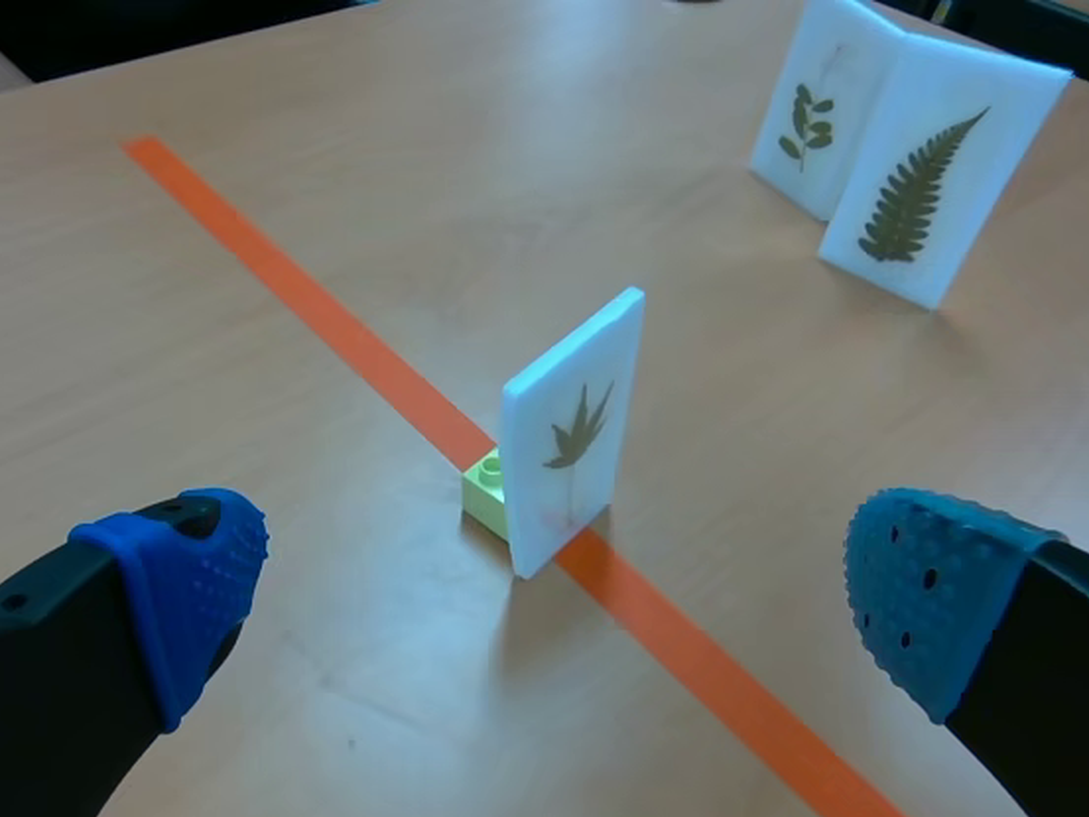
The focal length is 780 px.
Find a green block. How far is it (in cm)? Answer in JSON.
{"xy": [481, 481], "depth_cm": 26.7}
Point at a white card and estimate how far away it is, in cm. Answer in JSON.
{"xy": [845, 48], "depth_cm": 37.3}
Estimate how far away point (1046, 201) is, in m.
0.440
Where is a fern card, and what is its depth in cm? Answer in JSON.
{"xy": [564, 404], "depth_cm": 21.1}
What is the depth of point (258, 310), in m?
0.339
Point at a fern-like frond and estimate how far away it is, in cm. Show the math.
Pixel: (896, 231)
Endpoints: (896, 167), (940, 188)
Apparent size = √((940 - 896)² + (188 - 167)²) = 49 px
True size ≈ 2.2 cm
Distance = focal length · true size / apparent size = 780 · 2.2 / 49 = 35.0 cm
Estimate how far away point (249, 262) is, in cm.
35.9
